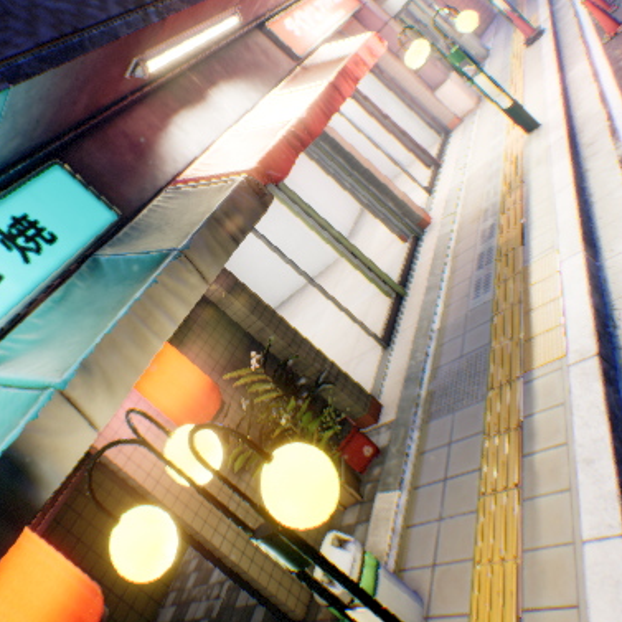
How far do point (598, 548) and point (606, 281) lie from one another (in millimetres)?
2510

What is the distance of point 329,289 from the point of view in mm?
10799

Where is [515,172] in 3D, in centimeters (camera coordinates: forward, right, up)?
(756, 272, 194)

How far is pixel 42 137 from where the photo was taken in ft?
12.8

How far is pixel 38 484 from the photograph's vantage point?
7.99 ft

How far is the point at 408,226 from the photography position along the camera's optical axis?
8.62 m

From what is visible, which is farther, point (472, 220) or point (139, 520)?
point (472, 220)

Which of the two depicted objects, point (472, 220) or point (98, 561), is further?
point (472, 220)

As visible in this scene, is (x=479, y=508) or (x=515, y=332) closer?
(x=479, y=508)

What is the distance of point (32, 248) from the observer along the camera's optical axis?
3609 mm

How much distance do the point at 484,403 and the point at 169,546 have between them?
3.24 metres

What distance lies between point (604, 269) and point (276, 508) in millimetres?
4290

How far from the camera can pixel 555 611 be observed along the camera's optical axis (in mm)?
3208

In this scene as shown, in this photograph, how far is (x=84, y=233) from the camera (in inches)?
156

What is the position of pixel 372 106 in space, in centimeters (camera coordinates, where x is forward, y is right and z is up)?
(1010, 114, 398)

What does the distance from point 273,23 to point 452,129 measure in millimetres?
5420

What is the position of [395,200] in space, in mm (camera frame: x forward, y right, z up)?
(8502, 1274, 1790)

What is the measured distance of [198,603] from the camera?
6213 millimetres

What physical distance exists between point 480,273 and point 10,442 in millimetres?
5282

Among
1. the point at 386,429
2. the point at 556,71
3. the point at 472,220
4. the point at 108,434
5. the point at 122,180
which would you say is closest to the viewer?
the point at 108,434

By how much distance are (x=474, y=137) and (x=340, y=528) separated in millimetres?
7780

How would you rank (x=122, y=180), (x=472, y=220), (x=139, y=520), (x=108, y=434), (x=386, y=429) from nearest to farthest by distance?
(x=139, y=520)
(x=108, y=434)
(x=122, y=180)
(x=386, y=429)
(x=472, y=220)

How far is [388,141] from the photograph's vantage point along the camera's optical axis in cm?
1266
